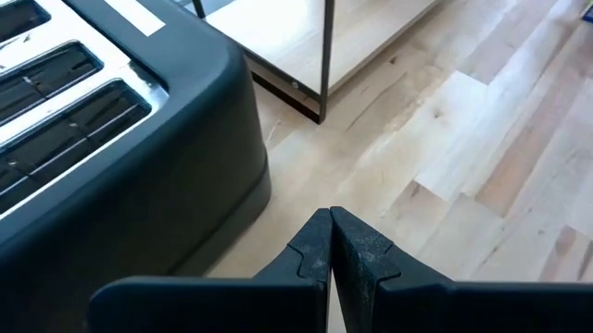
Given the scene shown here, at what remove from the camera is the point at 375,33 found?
36.5 centimetres

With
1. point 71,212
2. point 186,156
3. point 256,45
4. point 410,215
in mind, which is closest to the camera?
point 71,212

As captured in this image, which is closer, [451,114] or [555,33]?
[451,114]

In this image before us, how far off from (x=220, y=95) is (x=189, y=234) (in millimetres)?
98

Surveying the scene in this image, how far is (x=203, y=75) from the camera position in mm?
154

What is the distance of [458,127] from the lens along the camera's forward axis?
346 mm

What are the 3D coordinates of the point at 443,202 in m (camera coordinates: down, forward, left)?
(0.032, 0.298, -0.144)

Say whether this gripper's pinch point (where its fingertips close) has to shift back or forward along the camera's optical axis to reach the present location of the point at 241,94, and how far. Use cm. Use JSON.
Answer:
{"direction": "forward", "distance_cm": 5.7}

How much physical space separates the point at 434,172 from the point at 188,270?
254mm

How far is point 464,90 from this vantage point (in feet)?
1.237

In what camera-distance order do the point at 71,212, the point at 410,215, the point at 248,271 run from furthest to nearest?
1. the point at 410,215
2. the point at 248,271
3. the point at 71,212

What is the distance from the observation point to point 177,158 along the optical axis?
15.0 cm

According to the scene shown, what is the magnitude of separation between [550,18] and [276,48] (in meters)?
0.428

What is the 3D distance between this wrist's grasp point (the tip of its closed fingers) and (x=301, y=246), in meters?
0.037

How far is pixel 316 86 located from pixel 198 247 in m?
0.198

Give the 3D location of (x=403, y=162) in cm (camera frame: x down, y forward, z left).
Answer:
(-0.8, 32.3, -11.3)

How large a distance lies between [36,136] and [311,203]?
8.45 inches

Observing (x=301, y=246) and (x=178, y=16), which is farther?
(x=178, y=16)

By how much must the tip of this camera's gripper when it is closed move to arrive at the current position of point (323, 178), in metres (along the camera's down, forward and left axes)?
(-0.010, 0.205, -0.016)

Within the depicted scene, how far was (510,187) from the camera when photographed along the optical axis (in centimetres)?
30.5

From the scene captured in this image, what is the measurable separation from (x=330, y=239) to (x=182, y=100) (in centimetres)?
10.8

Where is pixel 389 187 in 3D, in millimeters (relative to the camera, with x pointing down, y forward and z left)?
(18, 307, -93)

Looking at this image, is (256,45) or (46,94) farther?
(256,45)

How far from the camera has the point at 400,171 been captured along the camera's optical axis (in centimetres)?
31.7

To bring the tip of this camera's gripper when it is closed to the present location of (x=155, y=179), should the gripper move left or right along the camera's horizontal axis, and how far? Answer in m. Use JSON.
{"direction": "left", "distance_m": 0.080}

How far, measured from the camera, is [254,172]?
0.230 m

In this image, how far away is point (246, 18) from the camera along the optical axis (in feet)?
1.252
